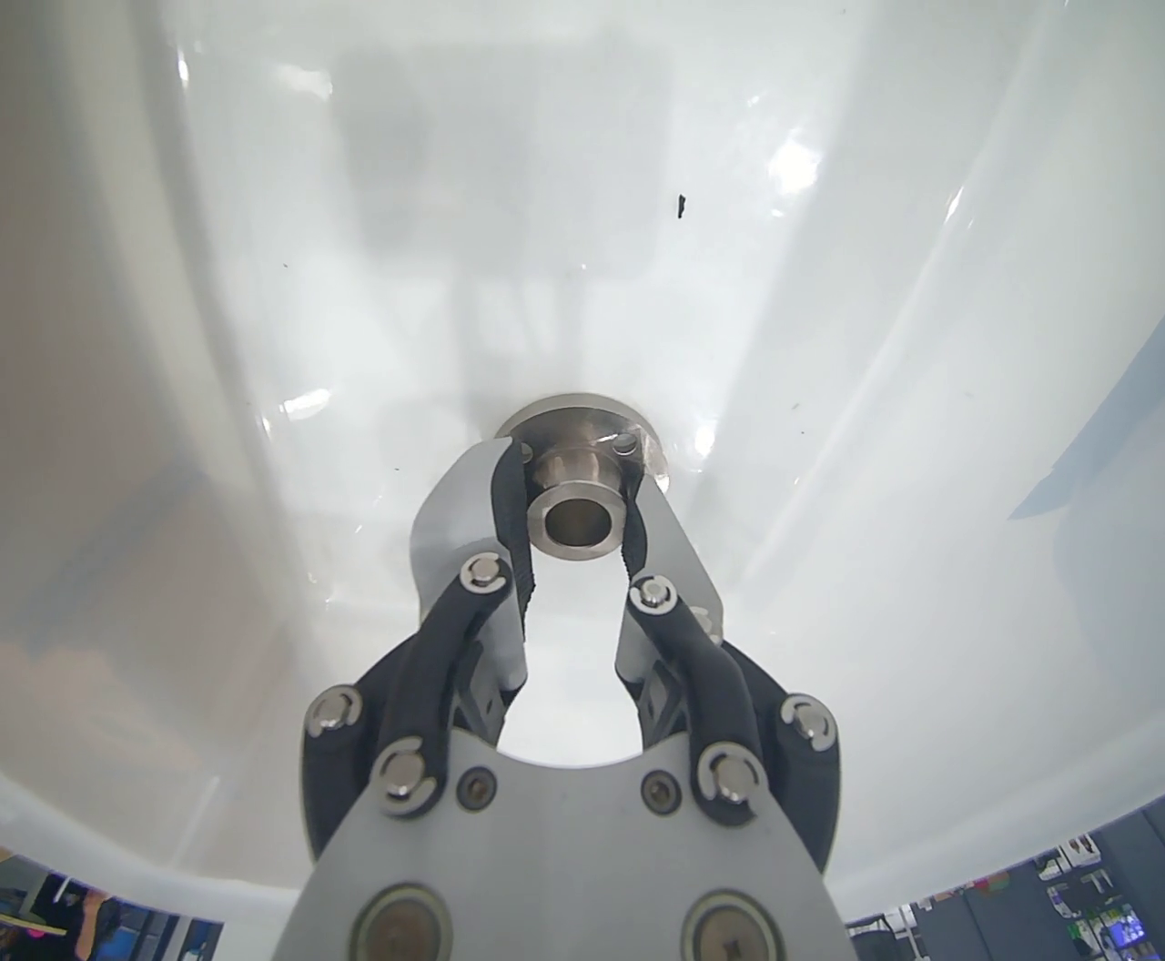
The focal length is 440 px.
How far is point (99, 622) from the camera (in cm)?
9.1
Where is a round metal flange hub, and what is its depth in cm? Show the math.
Pixel: (580, 441)
Opposite edges: (564, 395), (613, 548)
Span in pixels = √((613 - 564)² + (548 - 395)²) = 161 px
True span ≈ 4.7 cm
Distance from the camera = focal length × true span / span in pixels = 440 × 4.7 / 161 = 12.8 cm
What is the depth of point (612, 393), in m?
0.120
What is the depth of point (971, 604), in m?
0.191
